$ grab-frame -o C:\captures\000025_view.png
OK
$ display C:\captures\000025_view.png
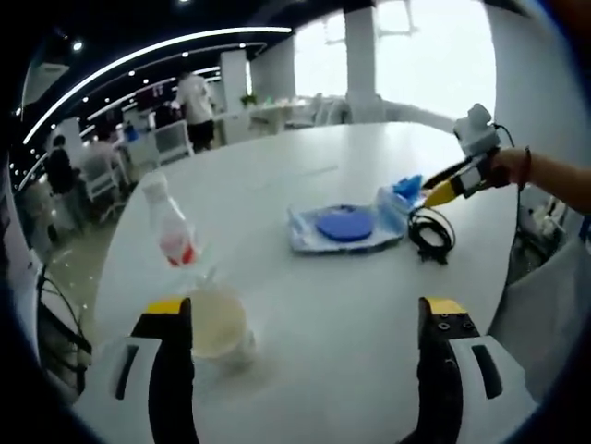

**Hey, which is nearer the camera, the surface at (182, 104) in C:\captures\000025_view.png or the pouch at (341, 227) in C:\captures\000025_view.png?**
The pouch at (341, 227) in C:\captures\000025_view.png

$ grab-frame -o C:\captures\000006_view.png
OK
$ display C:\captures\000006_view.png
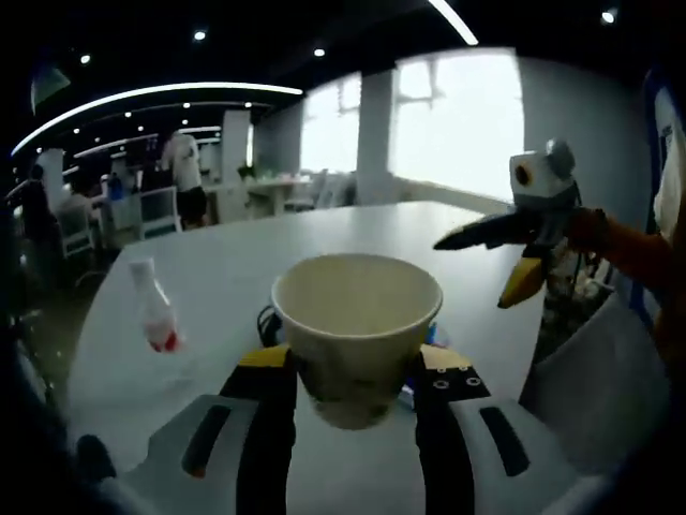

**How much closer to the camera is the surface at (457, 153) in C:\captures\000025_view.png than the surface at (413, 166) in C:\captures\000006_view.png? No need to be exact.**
1796 mm

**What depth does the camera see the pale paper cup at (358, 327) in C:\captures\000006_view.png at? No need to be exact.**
131 mm

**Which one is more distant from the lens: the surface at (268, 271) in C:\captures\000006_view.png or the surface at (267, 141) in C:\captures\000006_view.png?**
The surface at (267, 141) in C:\captures\000006_view.png

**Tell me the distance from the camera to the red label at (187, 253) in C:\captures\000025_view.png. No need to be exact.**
215 mm

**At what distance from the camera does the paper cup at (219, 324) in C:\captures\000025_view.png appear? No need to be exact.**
151 mm

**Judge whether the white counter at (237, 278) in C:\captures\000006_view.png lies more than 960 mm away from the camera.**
No

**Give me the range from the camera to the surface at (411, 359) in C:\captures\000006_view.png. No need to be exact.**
89 mm

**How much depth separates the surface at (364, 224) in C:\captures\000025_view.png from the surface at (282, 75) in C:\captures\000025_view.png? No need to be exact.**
3782 mm

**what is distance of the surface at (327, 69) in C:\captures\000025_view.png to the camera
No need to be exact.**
2983 mm

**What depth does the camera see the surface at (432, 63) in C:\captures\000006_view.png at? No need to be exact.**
1992 mm

